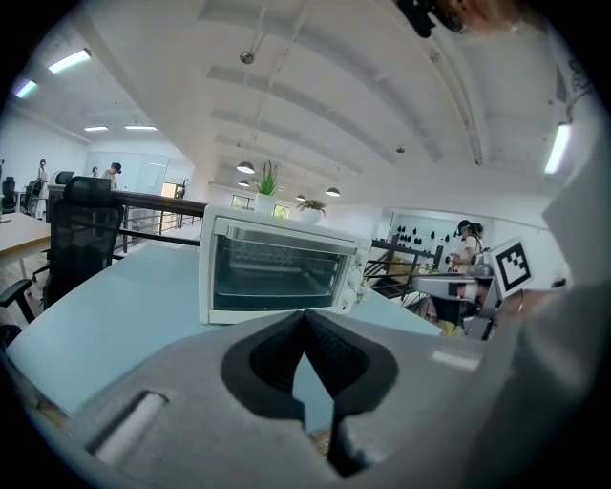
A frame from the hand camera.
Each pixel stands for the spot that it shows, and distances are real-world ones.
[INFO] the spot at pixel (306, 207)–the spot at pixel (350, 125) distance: 3.7 meters
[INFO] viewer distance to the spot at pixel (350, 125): 2.8 meters
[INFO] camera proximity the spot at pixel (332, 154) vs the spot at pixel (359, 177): the spot at pixel (332, 154)
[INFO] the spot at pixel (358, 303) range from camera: 0.6 meters
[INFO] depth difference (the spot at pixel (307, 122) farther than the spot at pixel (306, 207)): 2.6 meters
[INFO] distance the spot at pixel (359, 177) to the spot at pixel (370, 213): 1.4 meters
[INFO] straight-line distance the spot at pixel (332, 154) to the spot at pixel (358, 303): 4.7 meters
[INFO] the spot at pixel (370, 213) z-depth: 4.9 meters
